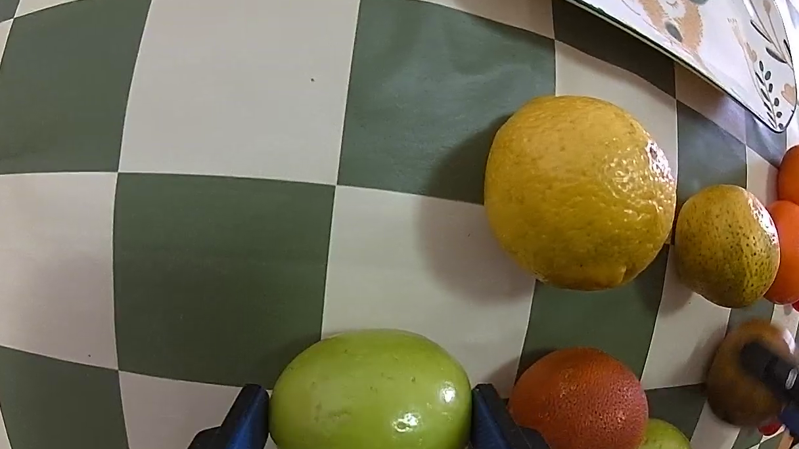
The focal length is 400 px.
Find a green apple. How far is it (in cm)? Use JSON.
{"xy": [371, 417], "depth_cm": 10.0}
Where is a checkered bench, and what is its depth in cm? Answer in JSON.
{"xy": [230, 134], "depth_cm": 12.3}
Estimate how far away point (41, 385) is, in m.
0.129
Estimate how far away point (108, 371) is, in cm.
13.2
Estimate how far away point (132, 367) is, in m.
0.133
